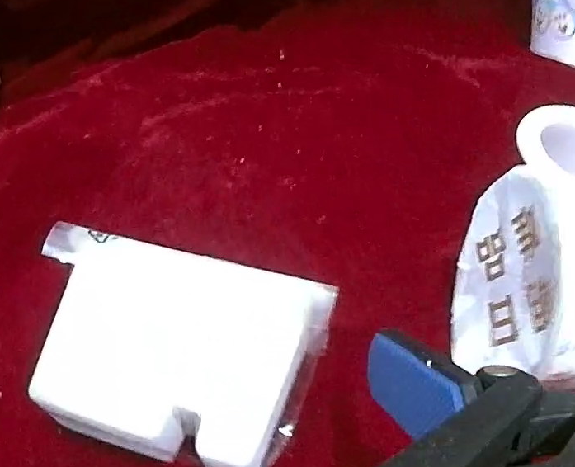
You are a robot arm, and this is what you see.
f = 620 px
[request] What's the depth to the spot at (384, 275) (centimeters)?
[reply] About 21.7 cm.
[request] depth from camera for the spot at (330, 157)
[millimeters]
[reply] About 259 mm.
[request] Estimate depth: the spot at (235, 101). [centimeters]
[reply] About 28.4 cm.
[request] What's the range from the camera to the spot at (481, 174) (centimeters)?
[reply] About 25.4 cm.
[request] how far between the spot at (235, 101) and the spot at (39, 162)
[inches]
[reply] About 3.8 in.
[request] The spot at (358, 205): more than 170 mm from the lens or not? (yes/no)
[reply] Yes.
